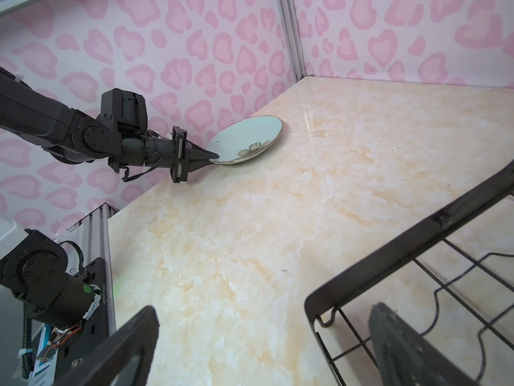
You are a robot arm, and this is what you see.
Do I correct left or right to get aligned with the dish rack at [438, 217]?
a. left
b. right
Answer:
b.
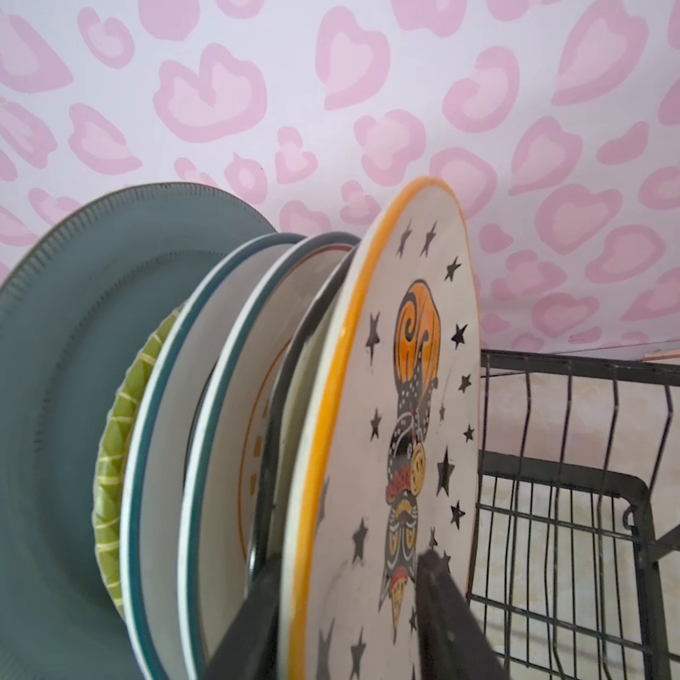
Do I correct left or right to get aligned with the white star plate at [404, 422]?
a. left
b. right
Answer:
b.
